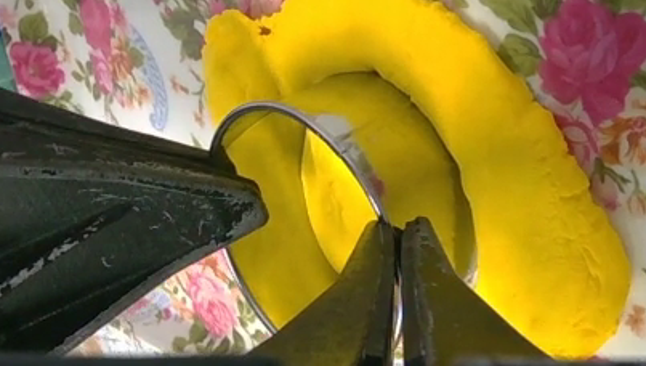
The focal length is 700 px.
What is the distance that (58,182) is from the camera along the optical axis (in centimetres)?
16.0

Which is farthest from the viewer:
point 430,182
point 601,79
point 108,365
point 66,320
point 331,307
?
point 66,320

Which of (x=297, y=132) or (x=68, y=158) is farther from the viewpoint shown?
(x=297, y=132)

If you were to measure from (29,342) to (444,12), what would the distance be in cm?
12.3

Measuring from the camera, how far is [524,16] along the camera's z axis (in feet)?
0.458

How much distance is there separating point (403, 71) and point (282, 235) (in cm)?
6.2

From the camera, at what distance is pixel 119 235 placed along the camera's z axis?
17.2cm

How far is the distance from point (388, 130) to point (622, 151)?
0.166 feet

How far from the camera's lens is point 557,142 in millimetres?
141

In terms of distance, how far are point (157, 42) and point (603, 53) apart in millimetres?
161

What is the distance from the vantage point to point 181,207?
175 millimetres

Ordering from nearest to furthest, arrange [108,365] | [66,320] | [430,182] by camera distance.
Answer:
[108,365] < [430,182] < [66,320]

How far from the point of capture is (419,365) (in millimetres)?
74

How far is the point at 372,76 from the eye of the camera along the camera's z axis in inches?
6.57

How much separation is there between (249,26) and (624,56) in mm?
103

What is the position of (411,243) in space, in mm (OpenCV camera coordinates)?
(16, 11, 126)

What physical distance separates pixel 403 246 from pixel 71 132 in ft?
0.285

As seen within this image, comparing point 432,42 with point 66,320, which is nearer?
point 432,42

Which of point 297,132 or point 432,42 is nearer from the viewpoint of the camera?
point 432,42

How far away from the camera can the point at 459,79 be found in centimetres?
14.7

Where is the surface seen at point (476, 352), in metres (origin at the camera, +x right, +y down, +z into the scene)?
(0.018, 0.019, 0.079)

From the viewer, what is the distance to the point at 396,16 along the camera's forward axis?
156 mm

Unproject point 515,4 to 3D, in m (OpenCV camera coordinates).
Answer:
(0.040, -0.037, 0.140)
